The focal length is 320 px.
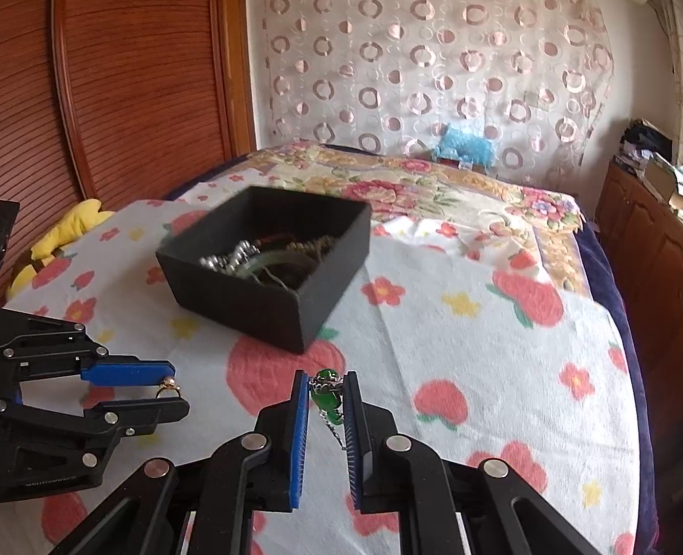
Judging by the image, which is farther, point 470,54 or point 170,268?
point 470,54

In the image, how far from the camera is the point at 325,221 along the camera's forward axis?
0.280m

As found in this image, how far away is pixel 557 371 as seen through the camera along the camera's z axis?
7.41 inches

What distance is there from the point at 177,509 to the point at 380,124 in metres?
2.139

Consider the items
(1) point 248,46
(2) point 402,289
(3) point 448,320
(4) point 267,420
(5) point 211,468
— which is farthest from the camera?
(1) point 248,46

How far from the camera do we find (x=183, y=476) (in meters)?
0.064

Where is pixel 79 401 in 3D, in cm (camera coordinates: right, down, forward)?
(-19.6, 8.8, 16.1)

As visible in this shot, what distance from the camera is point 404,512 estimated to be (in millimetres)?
59

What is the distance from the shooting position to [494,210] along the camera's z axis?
3.323ft

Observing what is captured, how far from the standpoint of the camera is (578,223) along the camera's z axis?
0.932 m

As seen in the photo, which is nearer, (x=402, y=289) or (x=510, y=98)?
(x=402, y=289)

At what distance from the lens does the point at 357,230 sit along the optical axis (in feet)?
0.783

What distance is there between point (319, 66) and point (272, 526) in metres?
2.252

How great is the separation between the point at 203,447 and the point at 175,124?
1195 mm

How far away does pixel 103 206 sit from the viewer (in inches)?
30.57

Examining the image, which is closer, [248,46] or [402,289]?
[402,289]

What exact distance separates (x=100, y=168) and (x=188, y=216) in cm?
70.1

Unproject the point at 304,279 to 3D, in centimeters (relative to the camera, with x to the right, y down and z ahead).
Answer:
(-2.9, 0.1, 25.0)

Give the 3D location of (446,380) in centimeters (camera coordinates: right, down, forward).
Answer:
(6.9, 6.5, 18.9)

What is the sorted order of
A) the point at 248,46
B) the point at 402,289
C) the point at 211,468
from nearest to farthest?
the point at 211,468 → the point at 402,289 → the point at 248,46

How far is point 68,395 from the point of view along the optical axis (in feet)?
0.537

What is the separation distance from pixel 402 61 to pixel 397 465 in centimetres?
208.0

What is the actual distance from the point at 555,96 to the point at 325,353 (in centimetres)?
202.8
